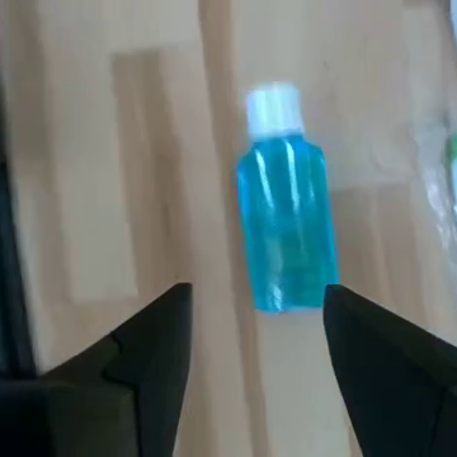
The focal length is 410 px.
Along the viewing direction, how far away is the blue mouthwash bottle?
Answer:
16.2 cm.
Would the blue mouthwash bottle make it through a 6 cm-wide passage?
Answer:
Yes.
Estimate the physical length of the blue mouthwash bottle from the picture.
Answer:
8.9 cm.
